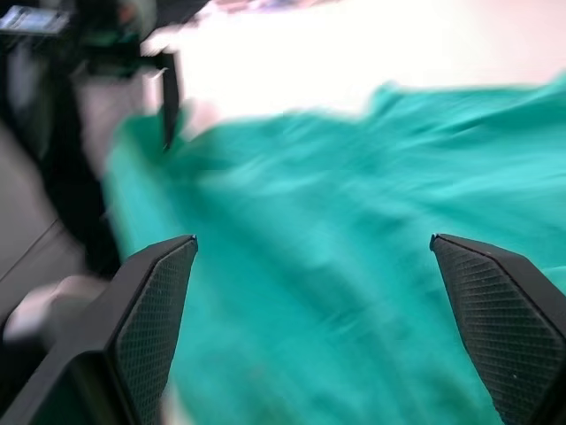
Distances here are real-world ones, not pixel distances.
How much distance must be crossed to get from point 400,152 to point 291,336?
185 millimetres

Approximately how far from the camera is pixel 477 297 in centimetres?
8.2

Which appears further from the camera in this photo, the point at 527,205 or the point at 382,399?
the point at 527,205

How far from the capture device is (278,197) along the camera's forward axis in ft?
0.828

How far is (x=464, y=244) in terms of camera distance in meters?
0.088

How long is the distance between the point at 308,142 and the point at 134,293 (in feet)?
0.860

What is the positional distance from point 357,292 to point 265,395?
72 millimetres

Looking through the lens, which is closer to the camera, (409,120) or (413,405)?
(413,405)

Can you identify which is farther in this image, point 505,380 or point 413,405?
point 413,405

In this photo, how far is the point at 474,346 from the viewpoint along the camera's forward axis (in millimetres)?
83

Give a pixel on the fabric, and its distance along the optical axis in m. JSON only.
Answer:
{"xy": [354, 266], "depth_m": 0.204}

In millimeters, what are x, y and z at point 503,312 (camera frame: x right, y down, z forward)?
(46, 21, 71)

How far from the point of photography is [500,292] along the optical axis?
7.2 cm

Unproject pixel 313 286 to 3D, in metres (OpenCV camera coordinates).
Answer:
(0.020, 0.042, 0.199)

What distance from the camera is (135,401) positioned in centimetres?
6.3

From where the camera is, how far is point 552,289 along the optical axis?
0.221 ft

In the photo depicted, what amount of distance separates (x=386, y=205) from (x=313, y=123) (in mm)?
128

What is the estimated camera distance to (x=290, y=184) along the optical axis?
26.6 cm
